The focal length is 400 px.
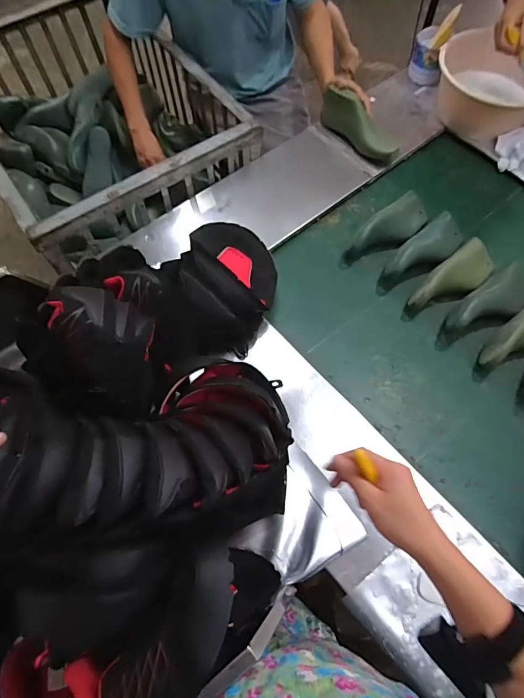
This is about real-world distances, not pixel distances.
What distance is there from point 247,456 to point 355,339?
447 mm

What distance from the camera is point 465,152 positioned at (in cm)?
109.2

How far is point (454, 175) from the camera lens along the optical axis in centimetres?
107.7

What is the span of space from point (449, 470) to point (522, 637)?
45.2 cm

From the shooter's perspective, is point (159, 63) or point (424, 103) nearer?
point (424, 103)

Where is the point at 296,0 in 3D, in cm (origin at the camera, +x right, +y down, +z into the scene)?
(9.2, -91.4, 110.6)

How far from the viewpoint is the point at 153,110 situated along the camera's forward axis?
4.422ft

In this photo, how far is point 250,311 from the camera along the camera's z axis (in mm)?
810

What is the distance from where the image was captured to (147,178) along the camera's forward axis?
0.925 meters

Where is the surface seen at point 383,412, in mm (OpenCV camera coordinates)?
(248, 132, 810)

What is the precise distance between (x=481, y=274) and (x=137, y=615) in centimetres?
91.6

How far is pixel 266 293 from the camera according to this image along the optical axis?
85.5cm

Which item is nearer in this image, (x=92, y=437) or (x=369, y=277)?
(x=92, y=437)

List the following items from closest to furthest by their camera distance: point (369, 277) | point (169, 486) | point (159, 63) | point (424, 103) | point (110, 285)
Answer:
point (169, 486)
point (110, 285)
point (369, 277)
point (424, 103)
point (159, 63)

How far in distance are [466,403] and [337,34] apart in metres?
1.994

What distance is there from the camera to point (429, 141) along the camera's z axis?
1.084 metres

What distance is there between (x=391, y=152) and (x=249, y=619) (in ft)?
3.462

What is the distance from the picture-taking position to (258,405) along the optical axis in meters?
0.634

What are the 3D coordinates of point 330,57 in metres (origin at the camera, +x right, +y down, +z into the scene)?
(0.188, -0.793, 1.140)

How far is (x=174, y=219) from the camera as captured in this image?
3.217 feet

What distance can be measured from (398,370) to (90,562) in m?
0.663

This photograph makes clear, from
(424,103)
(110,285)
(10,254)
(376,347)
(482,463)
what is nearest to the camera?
(110,285)

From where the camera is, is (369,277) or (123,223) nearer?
(369,277)
